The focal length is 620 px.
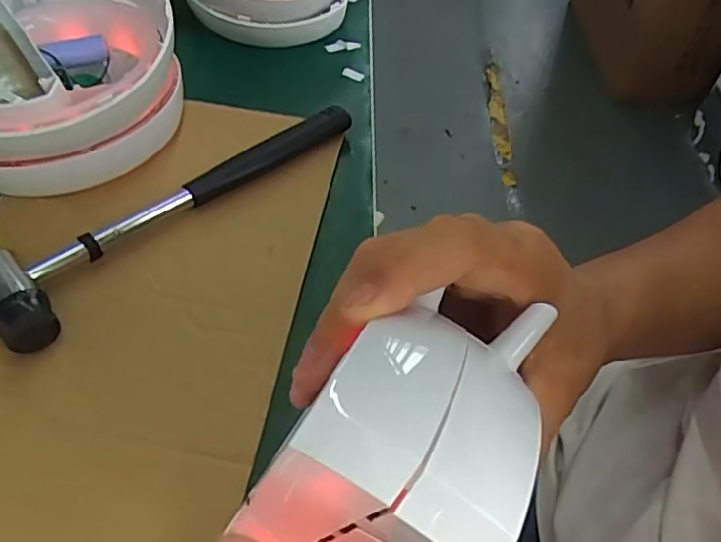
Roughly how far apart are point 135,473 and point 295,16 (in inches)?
14.31

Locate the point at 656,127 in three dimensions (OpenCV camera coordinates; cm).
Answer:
(78.3, -38.2, 165.0)

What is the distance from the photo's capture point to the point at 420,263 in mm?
176

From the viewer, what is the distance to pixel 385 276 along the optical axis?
0.174 meters

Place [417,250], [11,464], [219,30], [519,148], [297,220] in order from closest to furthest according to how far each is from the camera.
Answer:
[417,250], [11,464], [297,220], [219,30], [519,148]

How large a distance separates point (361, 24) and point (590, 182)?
1228 millimetres

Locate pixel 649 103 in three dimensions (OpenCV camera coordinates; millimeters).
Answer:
(777, -451, 1677)

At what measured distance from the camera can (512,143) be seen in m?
1.587

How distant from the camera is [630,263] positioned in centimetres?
30.4

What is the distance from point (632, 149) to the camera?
1640mm

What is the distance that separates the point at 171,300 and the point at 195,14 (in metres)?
0.290

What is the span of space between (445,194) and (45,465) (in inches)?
52.39

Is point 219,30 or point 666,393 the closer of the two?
point 666,393

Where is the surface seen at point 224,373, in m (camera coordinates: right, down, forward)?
(-0.072, 0.054, 0.323)

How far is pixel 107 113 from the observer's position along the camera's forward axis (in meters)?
0.351

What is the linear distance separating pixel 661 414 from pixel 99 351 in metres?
0.346

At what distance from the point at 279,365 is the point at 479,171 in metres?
1.275

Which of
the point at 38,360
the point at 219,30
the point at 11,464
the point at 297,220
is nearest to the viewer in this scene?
the point at 11,464

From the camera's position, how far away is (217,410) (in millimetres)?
311

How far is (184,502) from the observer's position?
285mm

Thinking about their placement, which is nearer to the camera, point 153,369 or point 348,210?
point 153,369

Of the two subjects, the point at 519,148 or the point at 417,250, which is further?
the point at 519,148

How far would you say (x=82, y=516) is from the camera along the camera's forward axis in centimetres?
27.7
